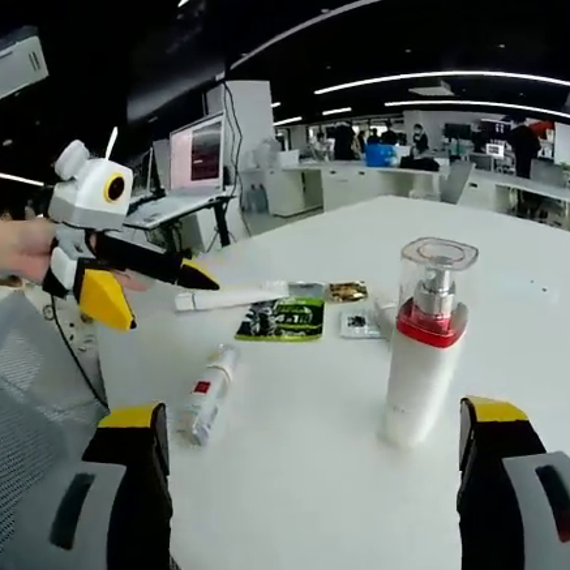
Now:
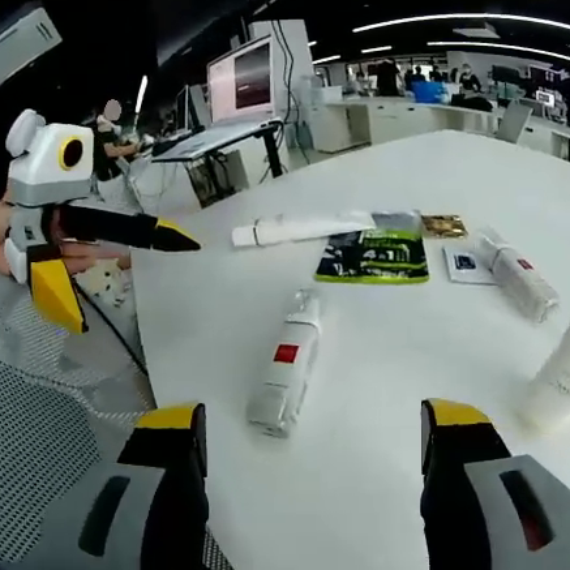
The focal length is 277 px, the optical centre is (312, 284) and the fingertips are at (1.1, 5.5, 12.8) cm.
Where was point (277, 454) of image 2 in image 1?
[195, 458]
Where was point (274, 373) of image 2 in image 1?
[192, 399]
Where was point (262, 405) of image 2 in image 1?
[183, 418]
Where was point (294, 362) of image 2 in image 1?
[207, 392]
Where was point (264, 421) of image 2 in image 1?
[184, 430]
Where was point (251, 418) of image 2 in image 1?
[177, 427]
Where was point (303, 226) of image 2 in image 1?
[232, 294]
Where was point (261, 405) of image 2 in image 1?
[183, 418]
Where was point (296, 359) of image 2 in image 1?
[208, 390]
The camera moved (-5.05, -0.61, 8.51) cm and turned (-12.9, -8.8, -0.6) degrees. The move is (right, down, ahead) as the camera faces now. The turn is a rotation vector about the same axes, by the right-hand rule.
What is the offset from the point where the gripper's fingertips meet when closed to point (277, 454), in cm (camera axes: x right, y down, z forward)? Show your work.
In image 1: (195, 458)
Lens distortion: too large to triangulate
Depth ≈ 15.6 cm
Right of the camera ≈ -2.3 cm
Down from the camera ≈ 11.2 cm
From the fingertips = (right, down, depth) − fingertips = (-2.3, 11.2, 15.6) − (1.1, 5.5, 12.8) = (-3.4, 5.7, 2.8) cm
Between the fingers? no
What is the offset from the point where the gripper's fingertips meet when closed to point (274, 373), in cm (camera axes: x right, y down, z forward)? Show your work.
In image 1: (192, 399)
Lens distortion: too large to triangulate
Depth ≈ 17.5 cm
Right of the camera ≈ -2.5 cm
Down from the camera ≈ 5.9 cm
From the fingertips = (right, down, depth) − fingertips = (-2.5, 5.9, 17.5) − (1.1, 5.5, 12.8) = (-3.6, 0.4, 4.7) cm
Between the fingers? no
